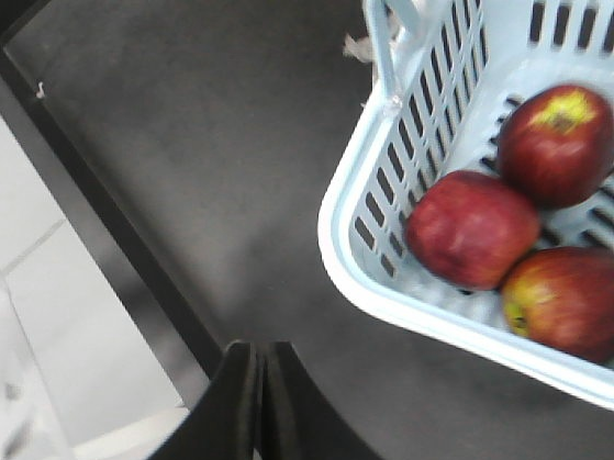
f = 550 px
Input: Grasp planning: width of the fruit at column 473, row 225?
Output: 65 mm
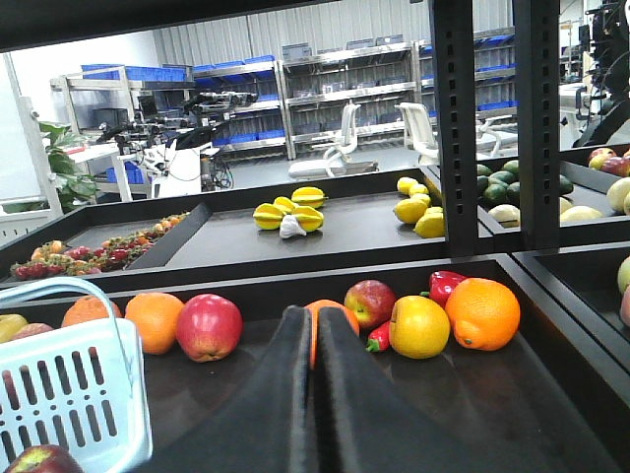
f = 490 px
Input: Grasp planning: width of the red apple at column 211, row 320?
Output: 93 mm
